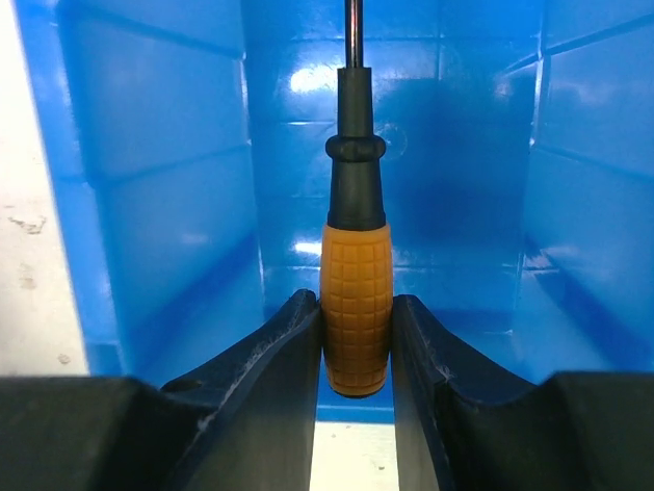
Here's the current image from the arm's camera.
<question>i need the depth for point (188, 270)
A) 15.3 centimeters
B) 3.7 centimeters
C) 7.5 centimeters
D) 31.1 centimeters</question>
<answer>A</answer>
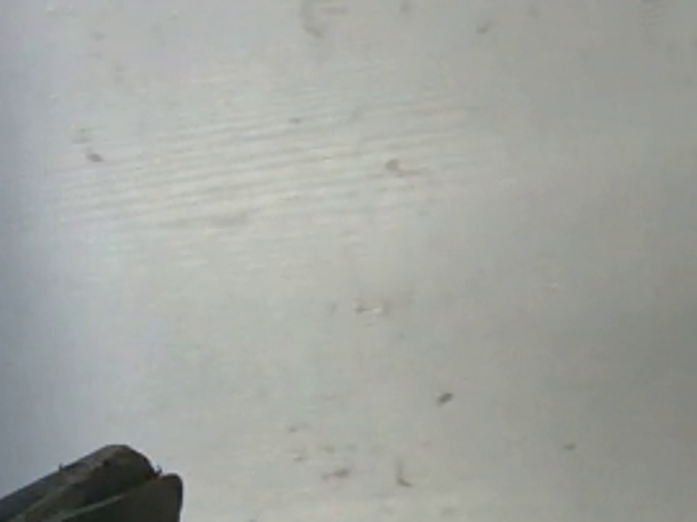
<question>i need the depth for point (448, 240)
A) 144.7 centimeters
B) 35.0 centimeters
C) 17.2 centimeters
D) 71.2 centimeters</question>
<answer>B</answer>
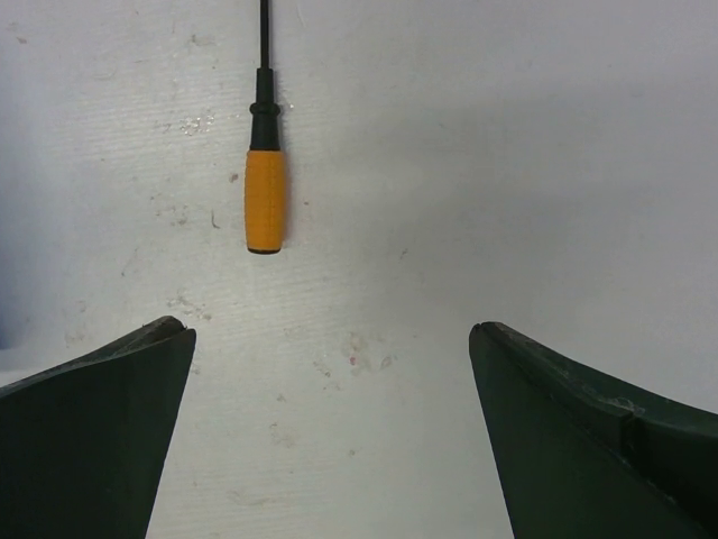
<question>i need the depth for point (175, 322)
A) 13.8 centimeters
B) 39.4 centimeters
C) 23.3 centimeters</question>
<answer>A</answer>
